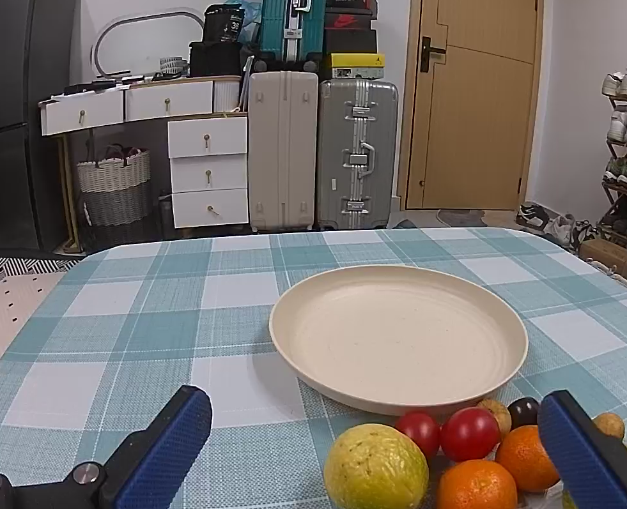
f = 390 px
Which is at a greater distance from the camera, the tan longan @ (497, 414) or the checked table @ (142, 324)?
The checked table.
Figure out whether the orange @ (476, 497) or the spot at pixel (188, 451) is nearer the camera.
The spot at pixel (188, 451).
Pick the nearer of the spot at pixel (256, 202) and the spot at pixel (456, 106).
The spot at pixel (256, 202).
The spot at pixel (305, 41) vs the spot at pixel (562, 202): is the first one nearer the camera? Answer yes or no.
Yes.
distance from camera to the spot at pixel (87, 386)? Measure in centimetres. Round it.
Around 28 centimeters.
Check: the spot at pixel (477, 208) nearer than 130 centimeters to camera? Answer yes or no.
No.
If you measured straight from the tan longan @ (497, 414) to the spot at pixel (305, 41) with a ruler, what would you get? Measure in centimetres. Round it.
Around 190 centimeters.
